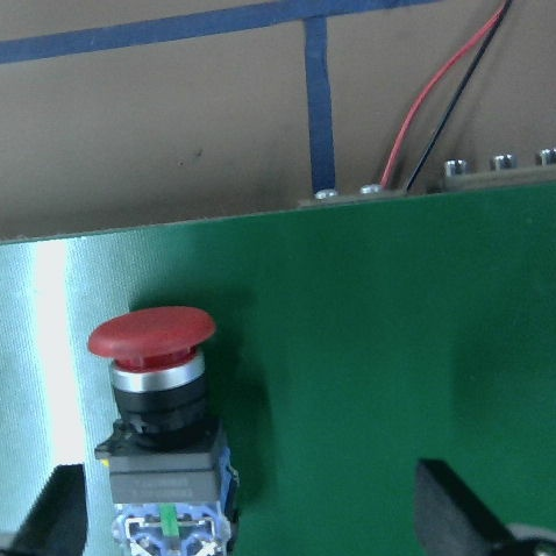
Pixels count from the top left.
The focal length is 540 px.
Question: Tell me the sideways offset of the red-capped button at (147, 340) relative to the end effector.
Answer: 1.2 in to the left, approximately.

